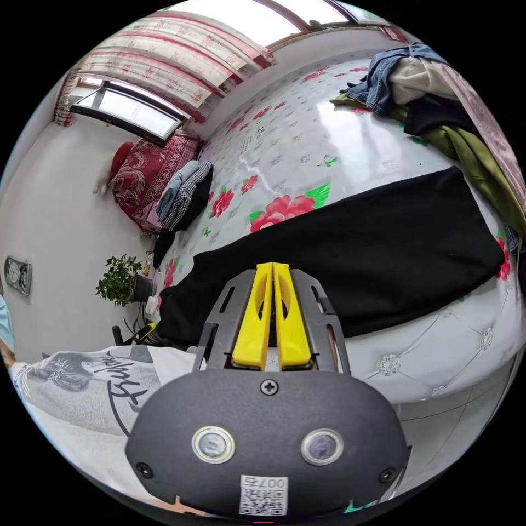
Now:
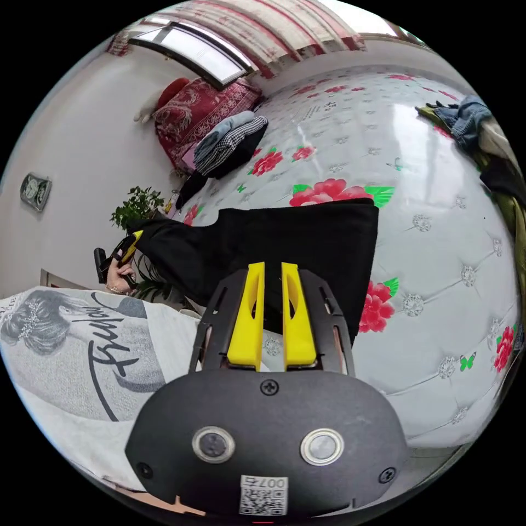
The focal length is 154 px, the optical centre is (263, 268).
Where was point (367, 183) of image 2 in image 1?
[306, 189]
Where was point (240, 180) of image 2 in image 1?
[204, 225]
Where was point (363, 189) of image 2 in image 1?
[305, 196]
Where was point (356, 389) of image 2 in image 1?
on the gripper
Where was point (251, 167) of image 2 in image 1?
[210, 211]
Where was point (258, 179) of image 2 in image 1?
[219, 219]
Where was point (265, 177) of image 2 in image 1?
[224, 215]
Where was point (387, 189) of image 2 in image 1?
[324, 186]
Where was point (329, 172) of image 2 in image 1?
[274, 192]
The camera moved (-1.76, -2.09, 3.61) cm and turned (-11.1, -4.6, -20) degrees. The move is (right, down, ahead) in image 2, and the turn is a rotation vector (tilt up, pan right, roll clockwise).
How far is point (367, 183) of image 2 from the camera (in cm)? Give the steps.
Match in image 1: (306, 189)
Lens distortion: too large to triangulate
Depth ≈ 24.7 cm
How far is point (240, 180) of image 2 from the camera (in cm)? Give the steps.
Match in image 1: (204, 225)
Lens distortion: too large to triangulate
Depth ≈ 57.5 cm
